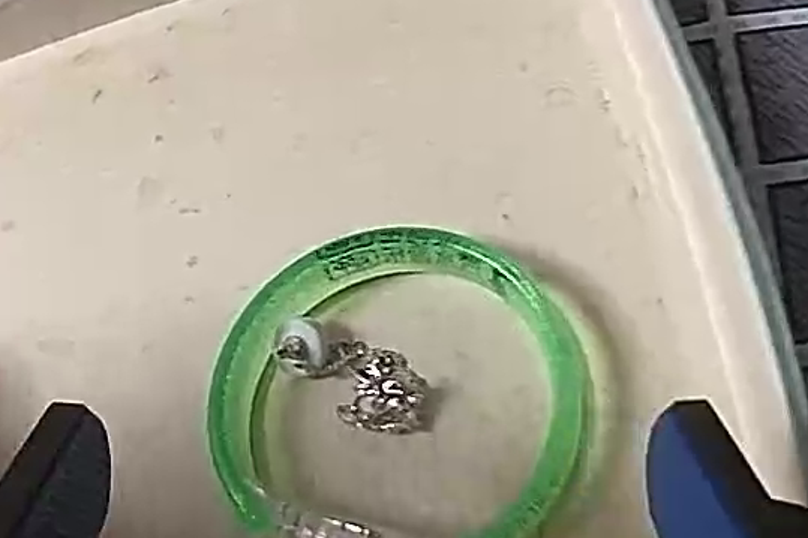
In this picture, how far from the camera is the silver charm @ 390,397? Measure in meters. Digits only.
0.184
